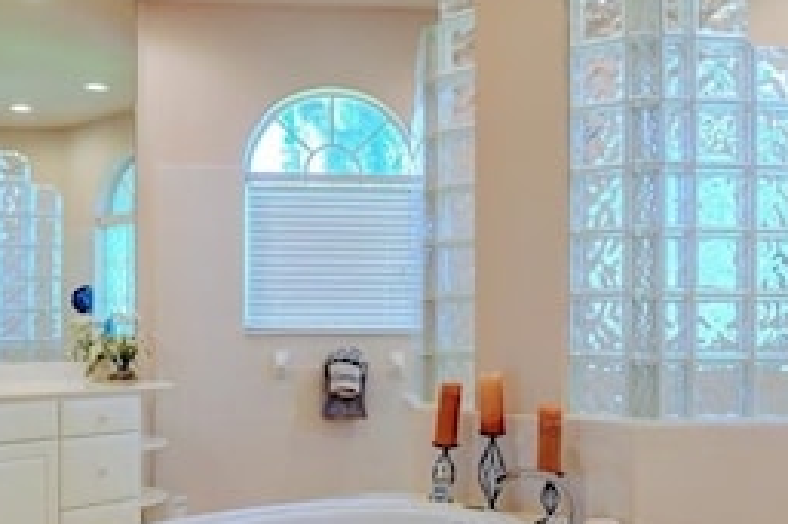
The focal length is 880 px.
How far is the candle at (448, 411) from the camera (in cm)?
258.6
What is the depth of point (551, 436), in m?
2.492
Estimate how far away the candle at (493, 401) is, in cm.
256.2
